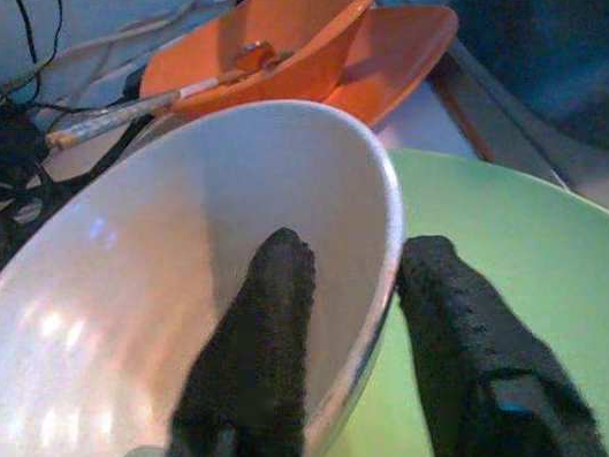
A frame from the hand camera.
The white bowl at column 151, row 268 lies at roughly 7.4 in from the camera.
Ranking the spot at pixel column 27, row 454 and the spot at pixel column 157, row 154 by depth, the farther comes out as the spot at pixel column 157, row 154.
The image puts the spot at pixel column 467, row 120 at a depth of 9.3 in.
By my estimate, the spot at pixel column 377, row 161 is 4.6 in from the camera.
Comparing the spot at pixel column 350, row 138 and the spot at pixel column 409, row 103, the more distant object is the spot at pixel column 409, row 103.
